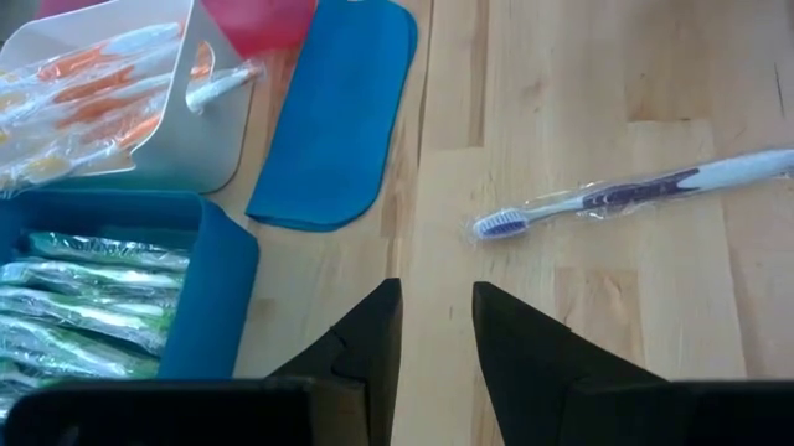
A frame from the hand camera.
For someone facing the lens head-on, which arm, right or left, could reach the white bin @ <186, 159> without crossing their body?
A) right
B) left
A
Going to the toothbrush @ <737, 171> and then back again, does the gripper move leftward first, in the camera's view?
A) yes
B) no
B
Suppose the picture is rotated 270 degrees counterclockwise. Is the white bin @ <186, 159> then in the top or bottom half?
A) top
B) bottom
A
